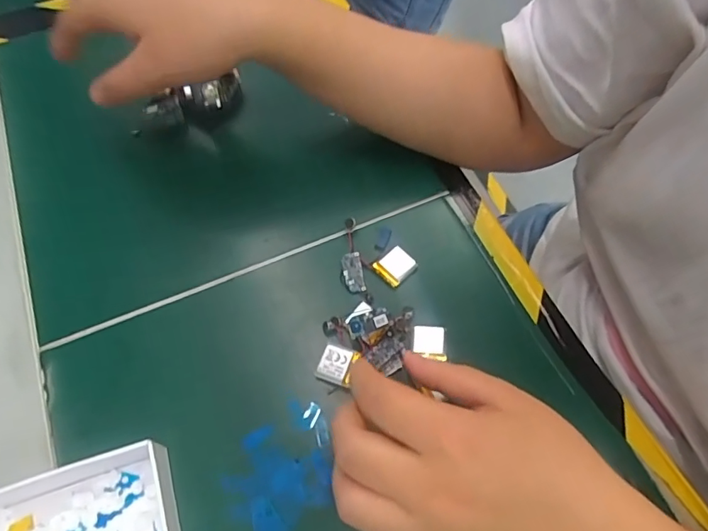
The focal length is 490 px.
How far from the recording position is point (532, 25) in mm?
300

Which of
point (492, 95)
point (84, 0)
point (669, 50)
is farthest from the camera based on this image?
point (492, 95)

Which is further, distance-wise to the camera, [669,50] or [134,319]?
[134,319]

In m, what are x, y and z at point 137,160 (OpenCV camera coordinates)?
(-0.173, -0.083, 0.388)

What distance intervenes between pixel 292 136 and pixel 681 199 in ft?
0.867

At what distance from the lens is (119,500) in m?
0.255

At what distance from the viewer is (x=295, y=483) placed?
0.263 metres

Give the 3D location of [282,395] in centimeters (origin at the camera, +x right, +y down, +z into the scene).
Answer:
(-4.2, 7.6, 28.5)

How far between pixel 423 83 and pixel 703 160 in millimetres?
166

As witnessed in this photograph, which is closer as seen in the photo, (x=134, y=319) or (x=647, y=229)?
(x=647, y=229)

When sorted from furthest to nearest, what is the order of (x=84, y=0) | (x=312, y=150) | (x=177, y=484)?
(x=312, y=150)
(x=84, y=0)
(x=177, y=484)

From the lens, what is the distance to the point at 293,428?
27.7 cm

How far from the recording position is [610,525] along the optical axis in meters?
0.201

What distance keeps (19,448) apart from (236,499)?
0.417 feet

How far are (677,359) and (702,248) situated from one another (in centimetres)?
7.8

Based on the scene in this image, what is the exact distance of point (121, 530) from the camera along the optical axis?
0.249 metres

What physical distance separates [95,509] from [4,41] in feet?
1.300

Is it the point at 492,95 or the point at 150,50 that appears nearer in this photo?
the point at 150,50

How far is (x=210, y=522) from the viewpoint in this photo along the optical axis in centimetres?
25.1

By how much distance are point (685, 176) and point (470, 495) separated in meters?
0.180

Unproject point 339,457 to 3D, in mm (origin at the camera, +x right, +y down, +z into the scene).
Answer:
(-6, 86, 218)

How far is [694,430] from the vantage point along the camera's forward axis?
0.956 ft

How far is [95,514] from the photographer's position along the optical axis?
0.824 feet
